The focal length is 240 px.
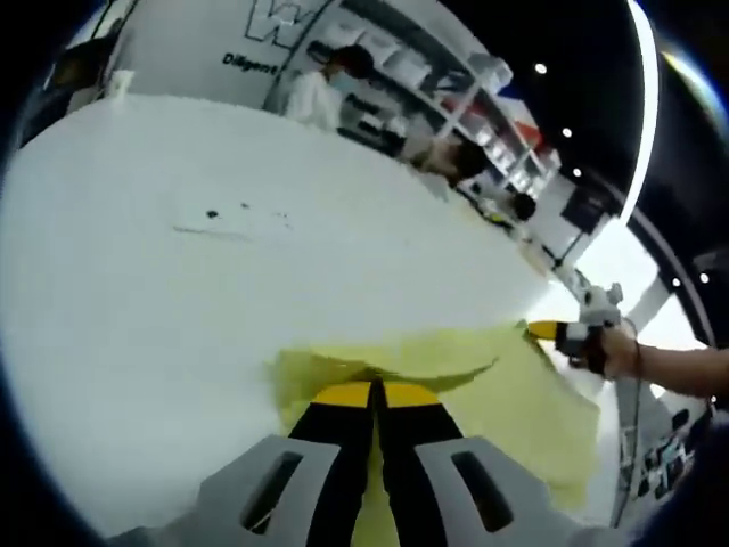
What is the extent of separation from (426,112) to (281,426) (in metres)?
3.162

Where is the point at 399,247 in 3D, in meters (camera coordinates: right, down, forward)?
(0.035, -0.032, 0.295)

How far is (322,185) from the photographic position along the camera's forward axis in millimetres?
326

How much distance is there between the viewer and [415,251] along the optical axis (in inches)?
12.33

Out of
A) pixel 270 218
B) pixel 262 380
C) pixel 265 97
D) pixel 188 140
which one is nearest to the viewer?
pixel 262 380

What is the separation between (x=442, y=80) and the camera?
2103 mm

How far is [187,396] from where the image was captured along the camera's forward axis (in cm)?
7.6

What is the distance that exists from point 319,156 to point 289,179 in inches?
7.09

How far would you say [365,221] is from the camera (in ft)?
0.987

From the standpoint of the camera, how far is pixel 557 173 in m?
3.791

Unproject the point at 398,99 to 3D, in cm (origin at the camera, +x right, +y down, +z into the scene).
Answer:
(31.4, -197.3, 221.8)

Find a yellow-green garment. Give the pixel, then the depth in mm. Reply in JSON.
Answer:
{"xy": [502, 386], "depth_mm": 187}

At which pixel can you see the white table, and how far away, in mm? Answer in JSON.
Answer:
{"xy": [170, 309], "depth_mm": 98}

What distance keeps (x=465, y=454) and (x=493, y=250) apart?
65.8 centimetres

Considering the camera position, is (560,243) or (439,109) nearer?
(439,109)

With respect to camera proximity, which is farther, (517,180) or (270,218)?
(517,180)

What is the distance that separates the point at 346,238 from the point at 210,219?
0.136 meters

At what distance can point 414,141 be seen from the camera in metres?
1.593

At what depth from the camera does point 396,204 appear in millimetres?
430
